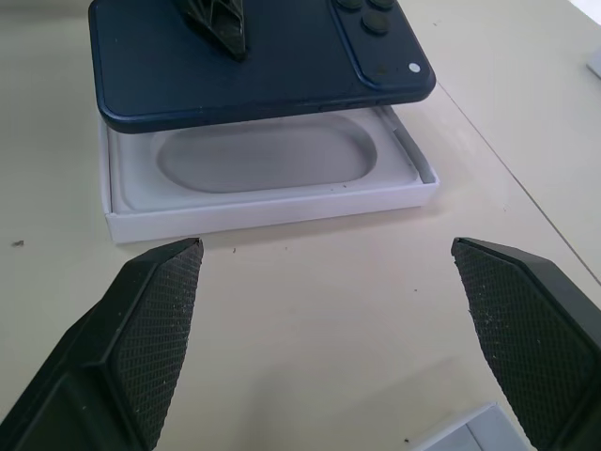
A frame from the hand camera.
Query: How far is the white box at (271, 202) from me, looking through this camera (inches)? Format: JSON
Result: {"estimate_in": 7.5}
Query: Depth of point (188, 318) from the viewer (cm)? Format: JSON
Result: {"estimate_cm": 8.9}
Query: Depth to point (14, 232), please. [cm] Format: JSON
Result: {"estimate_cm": 17.0}
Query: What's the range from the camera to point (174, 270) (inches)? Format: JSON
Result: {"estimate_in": 3.2}
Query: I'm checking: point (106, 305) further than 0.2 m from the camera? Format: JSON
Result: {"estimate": false}
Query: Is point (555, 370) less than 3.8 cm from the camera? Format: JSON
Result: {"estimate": false}
